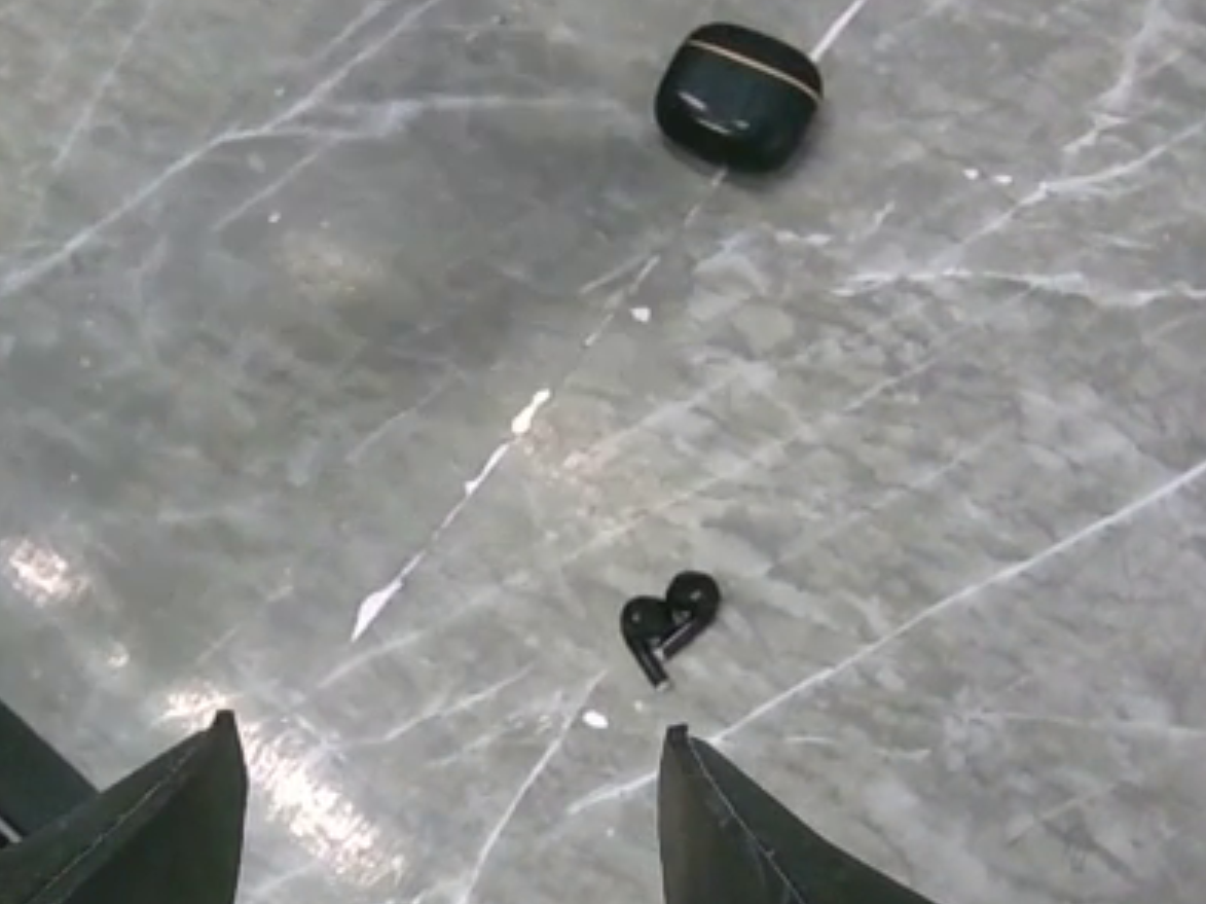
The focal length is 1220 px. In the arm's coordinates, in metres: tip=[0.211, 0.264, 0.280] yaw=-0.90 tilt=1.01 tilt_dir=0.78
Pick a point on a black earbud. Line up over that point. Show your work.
Black earbud: at (661, 630)
Going straight down, the gripper lands at: (623, 763)
Offset right in the image ≈ 0.014 m
Offset up in the image ≈ 0.044 m
Image right, in the arm's axes = (cos(yaw), sin(yaw)) = (cos(-0.90), sin(-0.90)) = (0.622, -0.783)
Image up, in the arm's axes = (-sin(yaw), cos(yaw)) = (0.783, 0.622)
Move = offset right · image right + offset up · image up = 0.014 · (0.622, -0.783) + 0.044 · (0.783, 0.622) = (0.043, 0.016) m
Goal = tip + move = (0.211, 0.264) + (0.043, 0.016) = (0.254, 0.280) m
Distance to move = √(0.043² + 0.016²) = 0.046 m
Lined up to begin with (within 0.02 m)? 0.046 ≥ 0.02, so no
